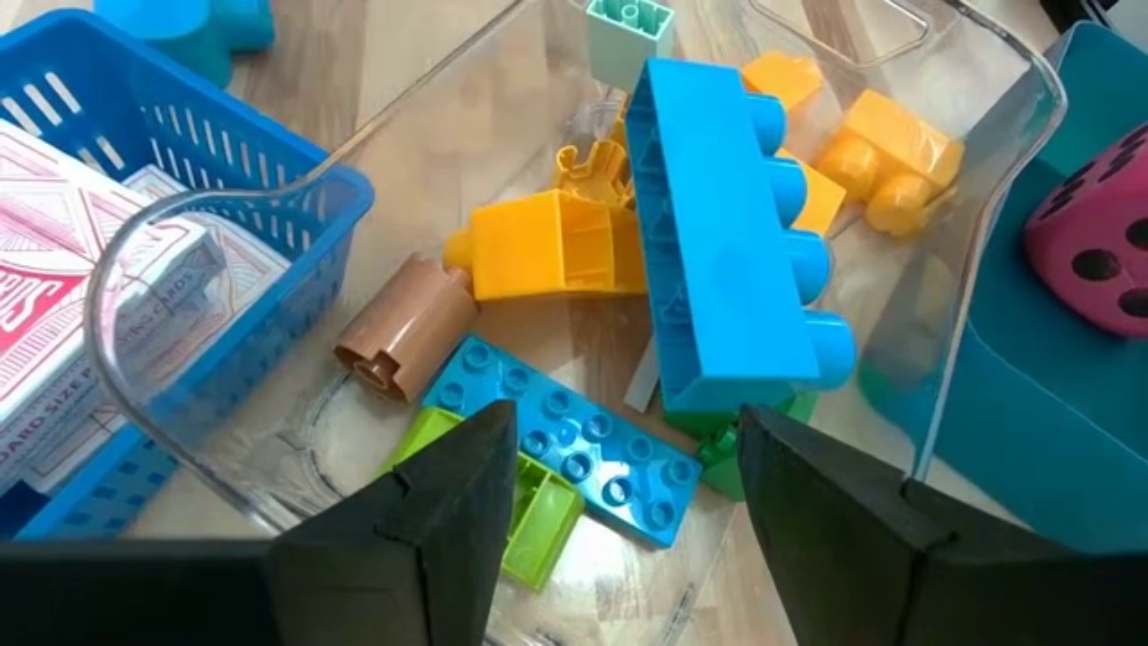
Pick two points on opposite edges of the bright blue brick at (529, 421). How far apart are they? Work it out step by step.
Physical span ≈ 9.5 cm
Edges: (442, 372), (684, 509)
Span in pixels = √((684 − 442)² + (509 − 372)²) = 278 px
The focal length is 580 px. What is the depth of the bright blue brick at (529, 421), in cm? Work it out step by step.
Distance from the camera = focal length × physical span ÷ span in pixels = 580 × 9.5 ÷ 278 = 19.8 cm
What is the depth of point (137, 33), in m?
0.211
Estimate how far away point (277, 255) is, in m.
0.198
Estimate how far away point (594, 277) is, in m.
0.208
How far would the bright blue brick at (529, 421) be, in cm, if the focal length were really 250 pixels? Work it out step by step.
Distance from the camera = focal length × physical span ÷ span in pixels = 250 × 9.5 ÷ 278 = 8.5 cm
